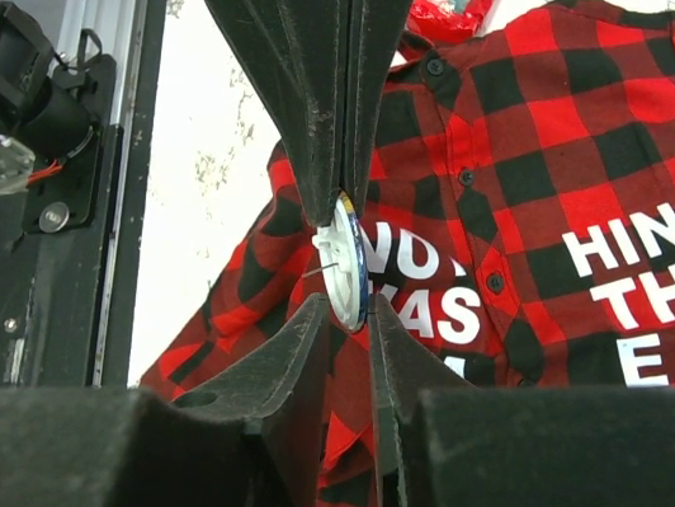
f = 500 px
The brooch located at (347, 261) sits 0.133 m from the camera.
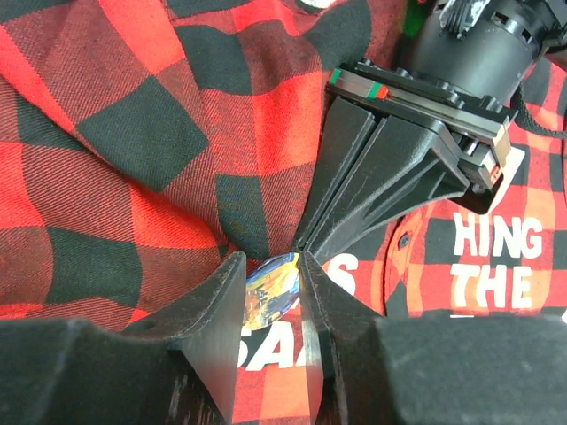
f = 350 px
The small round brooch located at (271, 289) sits 0.156 m from the camera.
